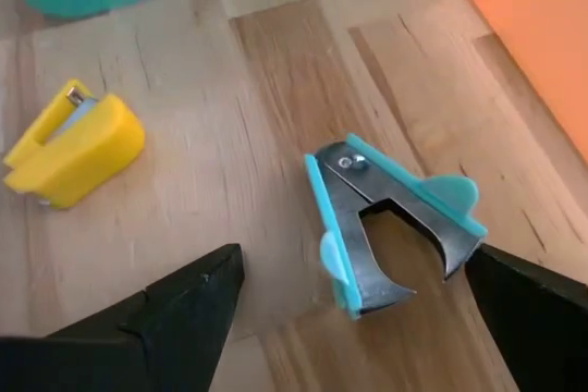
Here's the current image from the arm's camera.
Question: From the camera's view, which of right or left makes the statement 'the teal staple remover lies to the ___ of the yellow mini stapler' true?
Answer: Right.

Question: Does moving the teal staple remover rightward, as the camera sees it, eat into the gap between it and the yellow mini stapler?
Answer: No.

